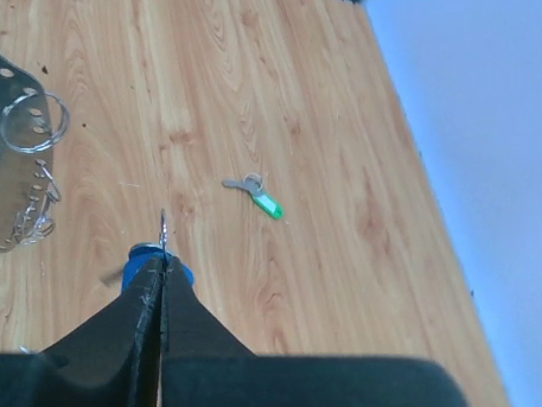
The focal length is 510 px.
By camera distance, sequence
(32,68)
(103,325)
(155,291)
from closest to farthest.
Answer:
(103,325)
(155,291)
(32,68)

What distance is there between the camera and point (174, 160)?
0.561m

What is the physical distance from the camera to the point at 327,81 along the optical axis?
2.597ft

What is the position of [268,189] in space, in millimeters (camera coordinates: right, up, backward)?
(-6, 17, -627)

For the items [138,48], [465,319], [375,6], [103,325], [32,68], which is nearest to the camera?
[103,325]

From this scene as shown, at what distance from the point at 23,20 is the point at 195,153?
0.785 ft

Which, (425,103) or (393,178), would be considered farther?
(425,103)

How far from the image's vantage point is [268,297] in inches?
22.04

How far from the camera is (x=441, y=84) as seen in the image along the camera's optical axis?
33.33 inches

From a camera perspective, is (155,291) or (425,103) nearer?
(155,291)

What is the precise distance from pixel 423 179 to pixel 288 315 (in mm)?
367

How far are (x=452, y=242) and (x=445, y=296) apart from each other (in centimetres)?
9.6

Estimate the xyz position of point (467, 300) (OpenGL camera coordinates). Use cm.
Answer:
(26.6, -13.4, -75.9)

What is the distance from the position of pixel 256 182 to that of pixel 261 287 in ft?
0.424

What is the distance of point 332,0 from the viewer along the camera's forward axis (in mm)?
896

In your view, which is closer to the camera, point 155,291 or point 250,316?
point 155,291

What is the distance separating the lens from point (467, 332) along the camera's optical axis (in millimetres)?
731

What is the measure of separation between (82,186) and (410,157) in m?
0.529

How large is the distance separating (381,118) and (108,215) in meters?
0.496

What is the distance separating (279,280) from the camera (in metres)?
0.578

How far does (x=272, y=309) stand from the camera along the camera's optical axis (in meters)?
0.556

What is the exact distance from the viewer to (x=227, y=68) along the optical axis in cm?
67.4

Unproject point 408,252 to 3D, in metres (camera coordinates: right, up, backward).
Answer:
(0.180, -0.065, -0.729)
